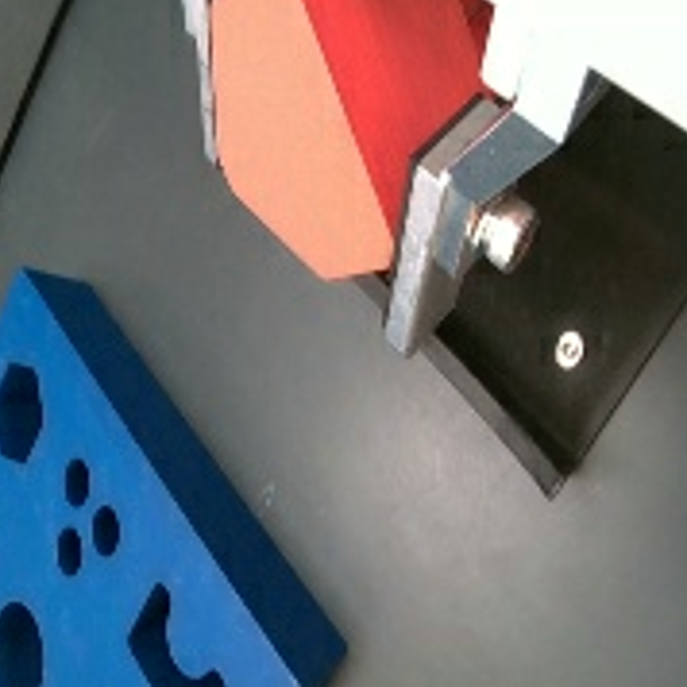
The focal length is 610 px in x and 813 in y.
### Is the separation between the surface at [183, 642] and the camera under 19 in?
yes

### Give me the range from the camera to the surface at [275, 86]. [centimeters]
13.1 cm

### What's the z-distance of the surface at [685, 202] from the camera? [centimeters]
22.7 cm

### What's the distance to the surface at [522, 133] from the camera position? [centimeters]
9.9 cm

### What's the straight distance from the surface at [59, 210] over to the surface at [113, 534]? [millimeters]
175 mm

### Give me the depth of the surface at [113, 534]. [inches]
11.9 in

